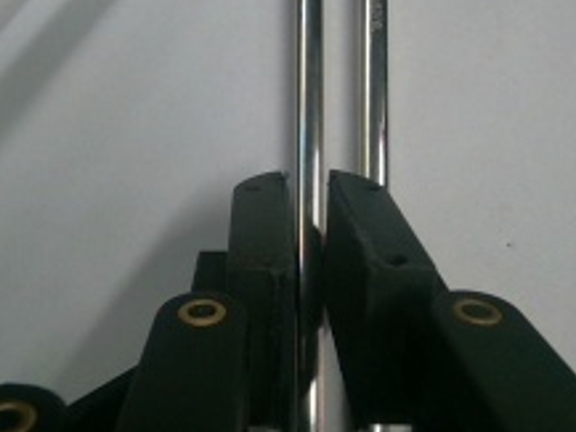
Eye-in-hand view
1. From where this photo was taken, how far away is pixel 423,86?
Roughly 13.3 centimeters.
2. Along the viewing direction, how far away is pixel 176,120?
Roughly 11.8 centimeters.
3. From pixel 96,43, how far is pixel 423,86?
Roughly 7.4 centimeters.
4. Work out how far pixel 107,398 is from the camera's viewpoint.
Roughly 6.5 centimeters.
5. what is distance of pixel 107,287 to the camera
Roughly 10.4 centimeters.
